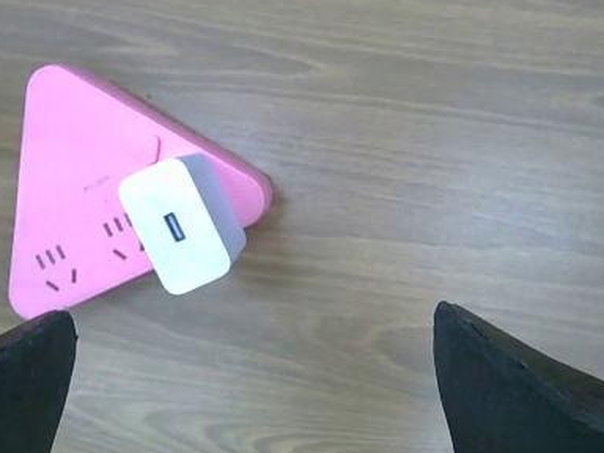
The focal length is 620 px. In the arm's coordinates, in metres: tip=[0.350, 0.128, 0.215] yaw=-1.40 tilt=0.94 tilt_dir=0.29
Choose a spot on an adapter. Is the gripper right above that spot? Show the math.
Adapter: pixel (181, 225)
Going straight down, the gripper lands at: (322, 297)
Error right in the image ≈ -0.049 m
Error up in the image ≈ 0.033 m
Image right, in the arm's axes = (cos(yaw), sin(yaw)) = (cos(-1.40), sin(-1.40)) = (0.170, -0.985)
Image up, in the arm's axes = (-sin(yaw), cos(yaw)) = (0.985, 0.170)
Move = error right * image right + error up * image up = -0.049 * (0.170, -0.985) + 0.033 * (0.985, 0.170) = (0.024, 0.054) m
Target = tip + move = (0.350, 0.128) + (0.024, 0.054) = (0.374, 0.182) m
Distance to move = sqrt(0.024^2 + 0.054^2) = 0.059 m
Lined up (within 0.02 m)? 0.059 >= 0.02, so no
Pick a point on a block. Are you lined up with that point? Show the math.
Block: pixel (82, 214)
Going straight down, the gripper lands at: (322, 297)
Error right in the image ≈ -0.116 m
Error up in the image ≈ 0.044 m
Image right, in the arm's axes = (cos(yaw), sin(yaw)) = (cos(-1.40), sin(-1.40)) = (0.170, -0.985)
Image up, in the arm's axes = (-sin(yaw), cos(yaw)) = (0.985, 0.170)
Move = error right * image right + error up * image up = -0.116 * (0.170, -0.985) + 0.044 * (0.985, 0.170) = (0.024, 0.122) m
Target = tip + move = (0.350, 0.128) + (0.024, 0.122) = (0.374, 0.250) m
Distance to move = sqrt(0.024^2 + 0.122^2) = 0.124 m
Lined up (within 0.02 m)? 0.124 >= 0.02, so no
